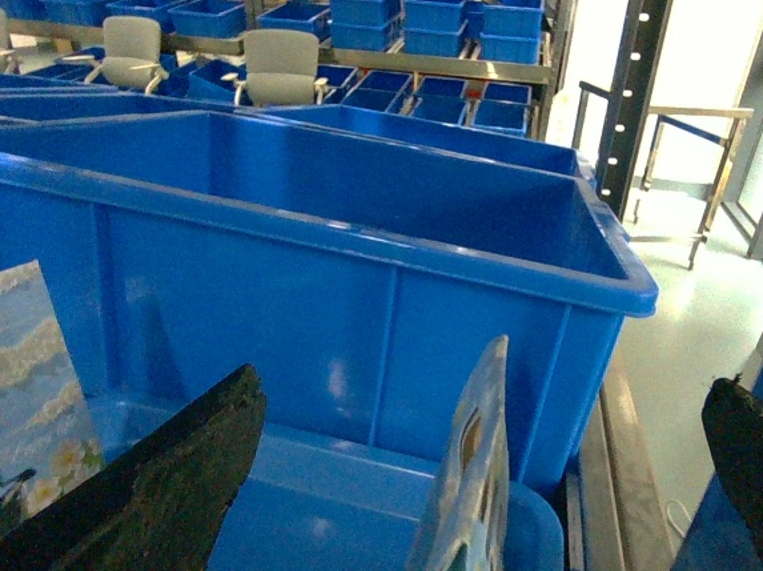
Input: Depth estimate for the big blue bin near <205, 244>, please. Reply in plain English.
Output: From the viewpoint of this photo, the big blue bin near <205, 244> is 32.0cm away.
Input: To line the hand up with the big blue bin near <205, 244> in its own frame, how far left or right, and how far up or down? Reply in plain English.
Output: Aligning the claw with the big blue bin near <205, 244> in the gripper's frame takes 15.0cm left and 8.0cm down.
